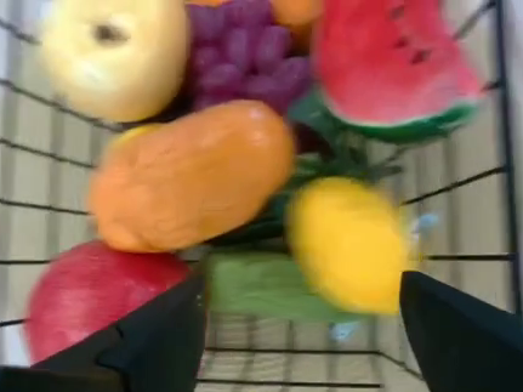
A speaker who always confuses left and right asks for 'the left one' of the red apple and the lemon in this picture. Which do they actually want, the lemon or the red apple? -> the lemon
If a person looks straight into the lens, is the lemon on their right side relative to the red apple? -> no
If a hand at the photo's centre retreats from the pale yellow fruit at (112, 55), does it go left or right? -> right
If the pale yellow fruit at (112, 55) were dragged vertically to the bottom of the photo, would the bottom-right quarter contain it? -> no
